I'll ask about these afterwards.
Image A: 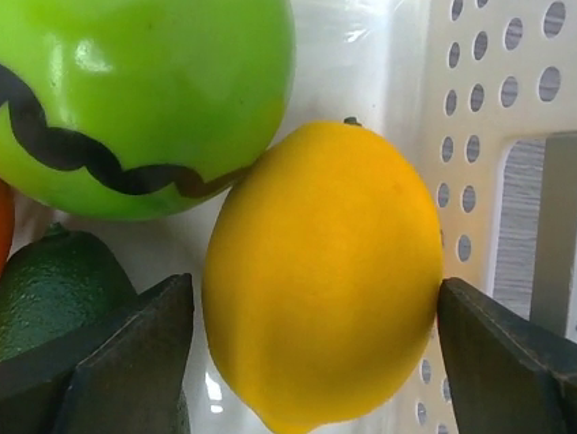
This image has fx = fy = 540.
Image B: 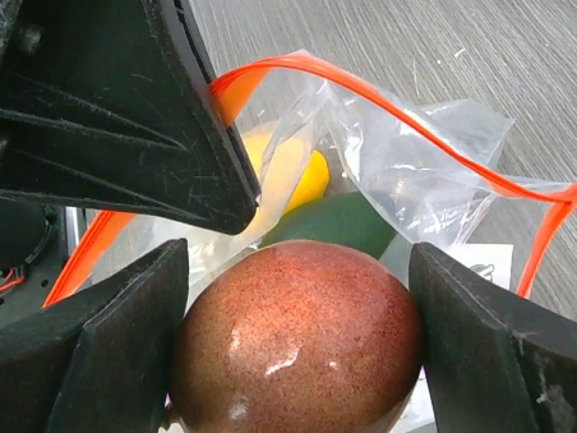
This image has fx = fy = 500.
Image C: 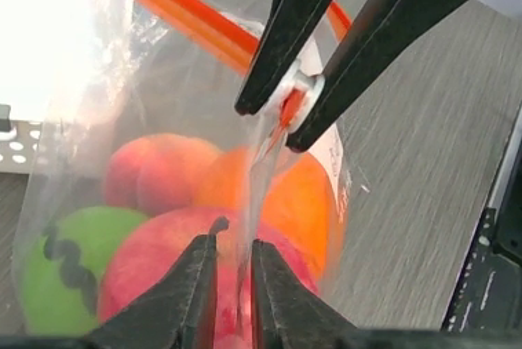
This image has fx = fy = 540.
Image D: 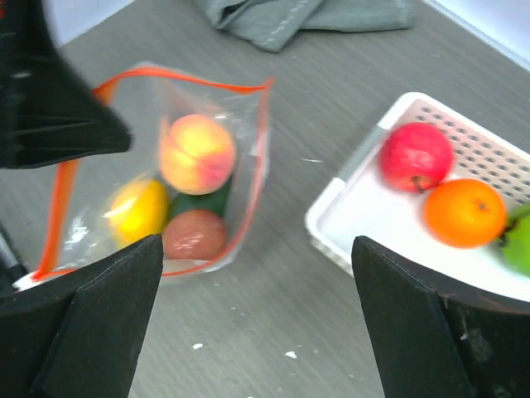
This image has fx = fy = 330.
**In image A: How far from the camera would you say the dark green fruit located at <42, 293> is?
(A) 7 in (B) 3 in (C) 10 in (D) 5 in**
(D)

